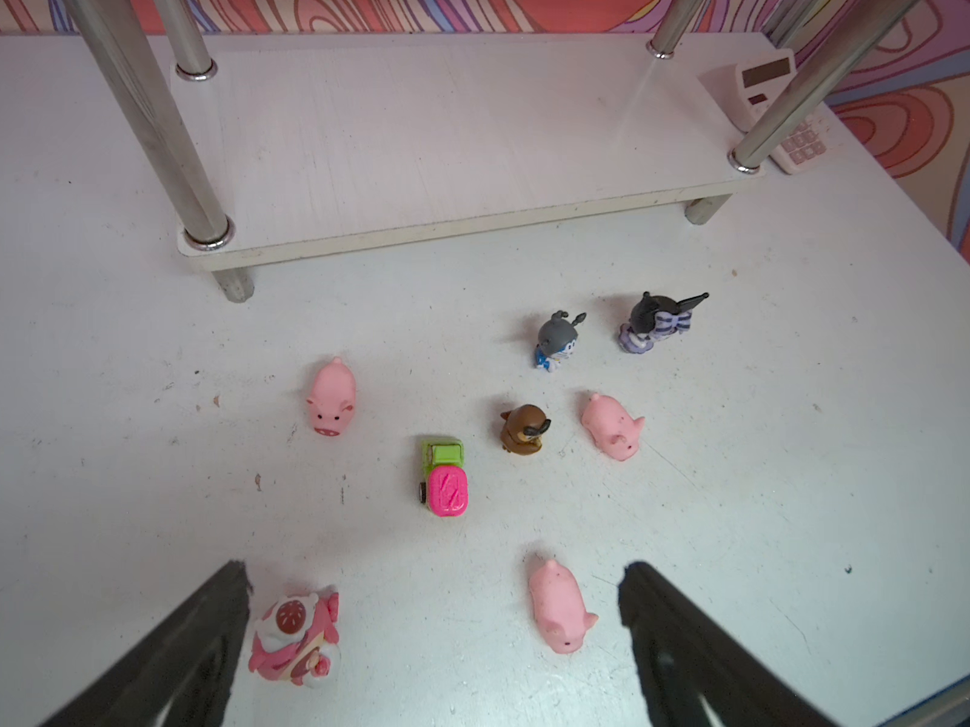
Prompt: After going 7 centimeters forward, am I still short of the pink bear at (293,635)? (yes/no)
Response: no

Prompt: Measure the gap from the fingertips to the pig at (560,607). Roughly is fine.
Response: 7 inches

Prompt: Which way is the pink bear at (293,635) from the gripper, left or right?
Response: left

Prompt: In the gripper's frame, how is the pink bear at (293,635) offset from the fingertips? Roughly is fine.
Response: left by 3 inches, down by 4 inches, forward by 2 inches

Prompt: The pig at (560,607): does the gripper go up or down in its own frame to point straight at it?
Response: down

